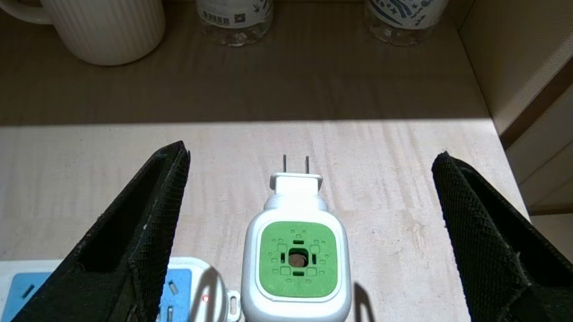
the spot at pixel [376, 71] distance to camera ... 357 mm.
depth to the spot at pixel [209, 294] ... 224 mm.
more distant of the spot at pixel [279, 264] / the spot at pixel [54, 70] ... The spot at pixel [54, 70].
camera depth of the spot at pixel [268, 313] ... 164 mm.
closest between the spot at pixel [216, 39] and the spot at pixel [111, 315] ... The spot at pixel [111, 315].
